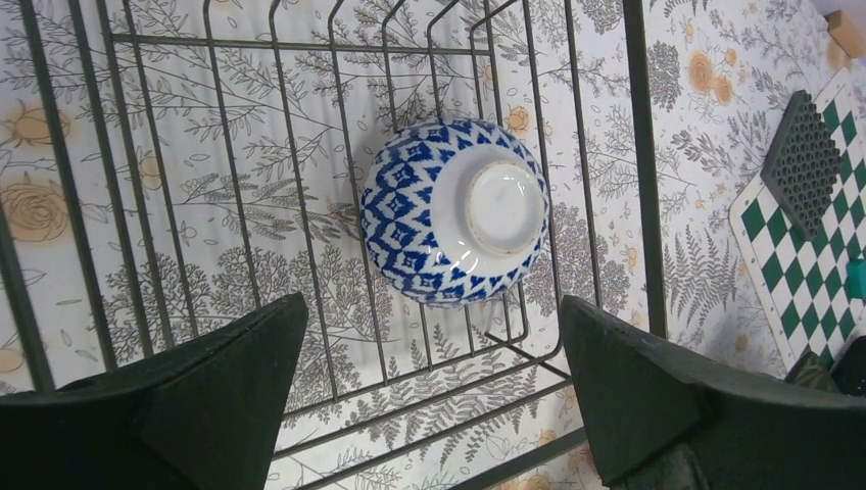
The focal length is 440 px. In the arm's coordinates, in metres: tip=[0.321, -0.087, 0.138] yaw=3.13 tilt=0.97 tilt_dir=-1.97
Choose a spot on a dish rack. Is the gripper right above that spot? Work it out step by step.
Dish rack: at (106, 25)
Going straight down, the gripper lands at: (327, 279)
Error right in the image ≈ -0.107 m
Error up in the image ≈ 0.125 m
Image right, in the arm's axes = (cos(yaw), sin(yaw)) = (cos(3.13), sin(3.13)) = (-1.000, 0.012)
Image up, in the arm's axes = (-sin(yaw), cos(yaw)) = (-0.012, -1.000)
Move = error right * image right + error up * image up = -0.107 * (-1.000, 0.012) + 0.125 * (-0.012, -1.000) = (0.105, -0.126) m
Target = tip + move = (0.321, -0.087) + (0.105, -0.126) = (0.426, -0.213) m
Length of the move = sqrt(0.105^2 + (-0.126)^2) = 0.164 m
Lined up (within 0.02 m)? 0.164 >= 0.02, so no
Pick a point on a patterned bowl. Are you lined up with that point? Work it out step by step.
Patterned bowl: at (455, 204)
Going straight down, the gripper lands at: (327, 279)
Error right in the image ≈ 0.043 m
Error up in the image ≈ 0.041 m
Image right, in the arm's axes = (cos(yaw), sin(yaw)) = (cos(3.13), sin(3.13)) = (-1.000, 0.012)
Image up, in the arm's axes = (-sin(yaw), cos(yaw)) = (-0.012, -1.000)
Move = error right * image right + error up * image up = 0.043 * (-1.000, 0.012) + 0.041 * (-0.012, -1.000) = (-0.043, -0.040) m
Target = tip + move = (0.321, -0.087) + (-0.043, -0.040) = (0.278, -0.127) m
Length of the move = sqrt((-0.043)^2 + (-0.040)^2) = 0.059 m
Lined up (within 0.02 m)? 0.059 >= 0.02, so no
